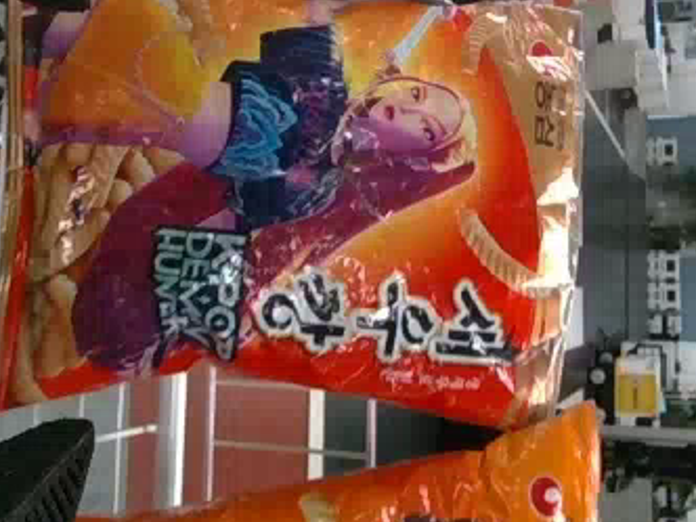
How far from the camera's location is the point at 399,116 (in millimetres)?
297

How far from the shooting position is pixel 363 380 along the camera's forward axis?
0.986ft

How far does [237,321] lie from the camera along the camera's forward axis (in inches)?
11.53

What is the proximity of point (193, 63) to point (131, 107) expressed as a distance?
2.7 cm

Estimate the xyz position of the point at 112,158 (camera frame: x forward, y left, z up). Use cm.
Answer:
(29.4, 8.2, 3.6)

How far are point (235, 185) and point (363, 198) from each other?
1.77 inches

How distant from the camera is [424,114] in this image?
11.74 inches

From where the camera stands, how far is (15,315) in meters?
0.302

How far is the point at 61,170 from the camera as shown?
296 mm

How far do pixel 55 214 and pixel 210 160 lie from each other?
0.057 metres

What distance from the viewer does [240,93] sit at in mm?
294

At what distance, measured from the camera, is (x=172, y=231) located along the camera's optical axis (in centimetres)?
29.0

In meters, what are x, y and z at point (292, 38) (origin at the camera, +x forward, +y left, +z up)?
(0.294, 0.020, 0.080)

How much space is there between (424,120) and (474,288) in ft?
0.210

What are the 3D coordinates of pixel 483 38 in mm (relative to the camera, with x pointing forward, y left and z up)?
(306, -51, 85)

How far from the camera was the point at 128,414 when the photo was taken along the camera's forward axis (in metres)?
0.377

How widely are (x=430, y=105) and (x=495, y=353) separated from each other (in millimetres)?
94

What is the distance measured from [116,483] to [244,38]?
19.2 centimetres
